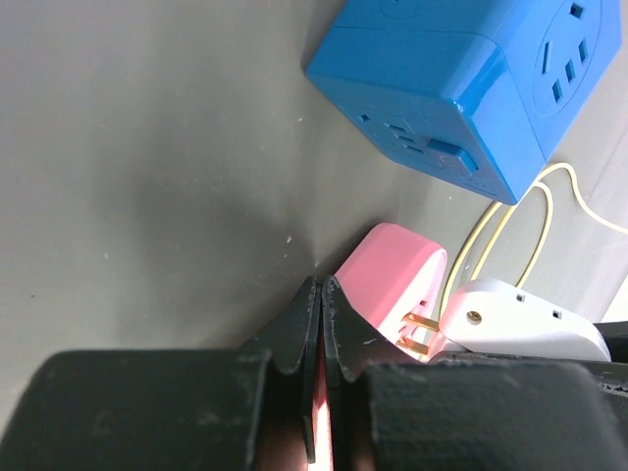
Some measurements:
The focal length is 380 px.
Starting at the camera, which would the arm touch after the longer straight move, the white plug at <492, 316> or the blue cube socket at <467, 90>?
the white plug
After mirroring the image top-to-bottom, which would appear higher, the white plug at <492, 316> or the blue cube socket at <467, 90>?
the white plug
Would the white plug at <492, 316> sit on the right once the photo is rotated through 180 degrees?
no
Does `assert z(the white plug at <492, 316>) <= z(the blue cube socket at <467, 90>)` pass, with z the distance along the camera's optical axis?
no
